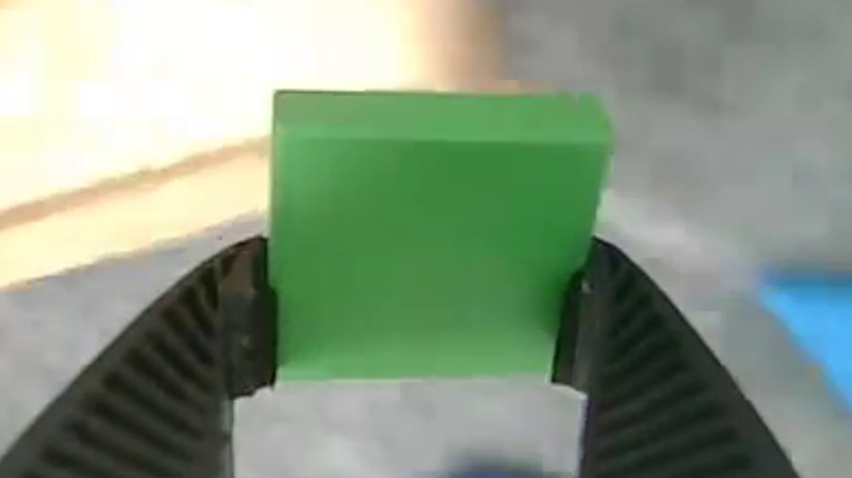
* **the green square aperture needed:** 3.7 centimetres.
